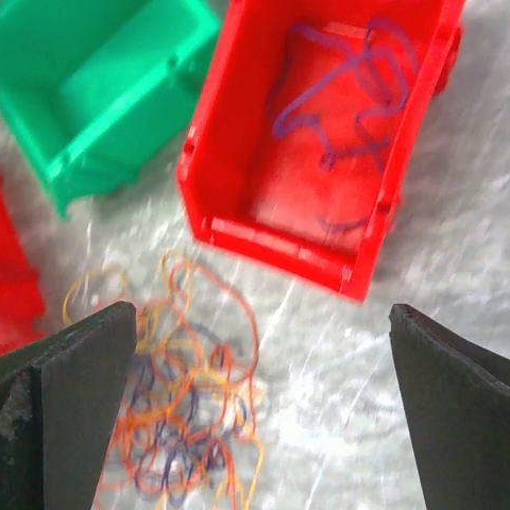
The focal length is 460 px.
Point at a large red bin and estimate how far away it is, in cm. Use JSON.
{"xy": [268, 201], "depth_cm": 32.7}
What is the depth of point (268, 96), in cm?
31.5
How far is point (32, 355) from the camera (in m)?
0.096
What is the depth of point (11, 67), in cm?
33.1
